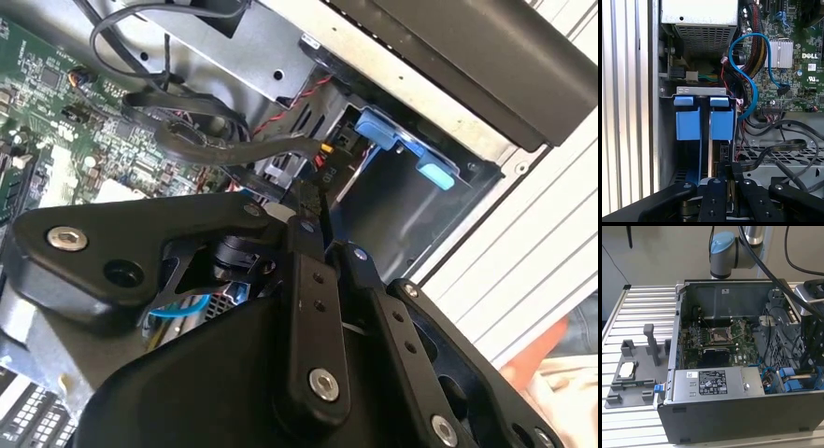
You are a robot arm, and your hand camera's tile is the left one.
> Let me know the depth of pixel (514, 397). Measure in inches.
Roughly 3.4in from the viewpoint.
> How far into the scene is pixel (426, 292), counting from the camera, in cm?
That's 38.4cm.
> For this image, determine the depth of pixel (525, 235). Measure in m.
Its depth is about 0.356m.
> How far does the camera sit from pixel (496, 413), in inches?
Roughly 3.1in.
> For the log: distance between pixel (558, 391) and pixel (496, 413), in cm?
Best guess: 65.7cm.
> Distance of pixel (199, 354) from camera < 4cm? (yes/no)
No.
